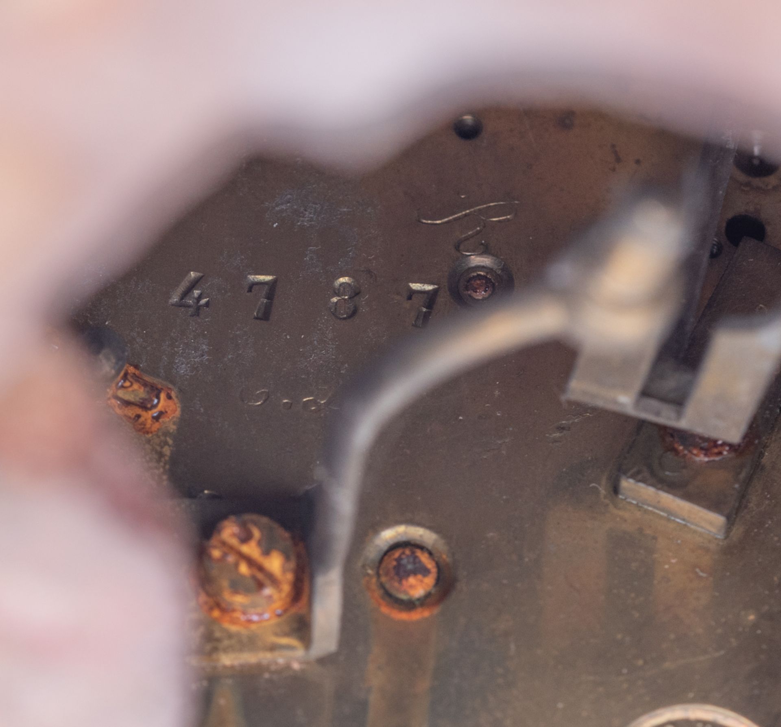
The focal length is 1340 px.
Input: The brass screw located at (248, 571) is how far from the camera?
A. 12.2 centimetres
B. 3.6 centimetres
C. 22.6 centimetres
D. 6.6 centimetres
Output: D
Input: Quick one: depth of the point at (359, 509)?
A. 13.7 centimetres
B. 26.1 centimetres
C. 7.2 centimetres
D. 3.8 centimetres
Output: C
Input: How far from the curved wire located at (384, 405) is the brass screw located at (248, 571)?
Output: 1.3 centimetres.
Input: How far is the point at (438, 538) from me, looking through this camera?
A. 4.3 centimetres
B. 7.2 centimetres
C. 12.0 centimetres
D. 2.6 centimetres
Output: B
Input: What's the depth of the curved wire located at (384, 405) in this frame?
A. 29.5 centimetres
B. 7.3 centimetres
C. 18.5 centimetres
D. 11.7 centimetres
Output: B
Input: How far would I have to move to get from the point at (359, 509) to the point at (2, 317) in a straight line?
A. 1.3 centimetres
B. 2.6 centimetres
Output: B
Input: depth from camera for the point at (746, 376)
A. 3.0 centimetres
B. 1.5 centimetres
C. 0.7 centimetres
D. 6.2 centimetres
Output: D
